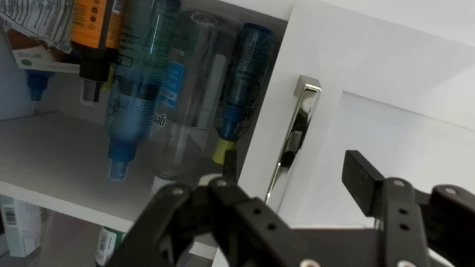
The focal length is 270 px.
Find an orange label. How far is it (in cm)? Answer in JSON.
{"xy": [93, 13], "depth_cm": 24.5}
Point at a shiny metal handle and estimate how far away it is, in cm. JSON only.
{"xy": [307, 92], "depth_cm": 18.7}
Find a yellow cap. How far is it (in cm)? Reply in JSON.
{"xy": [225, 143], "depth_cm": 33.4}
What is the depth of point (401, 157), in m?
0.223
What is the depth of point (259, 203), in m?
0.099
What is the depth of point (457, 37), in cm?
20.7
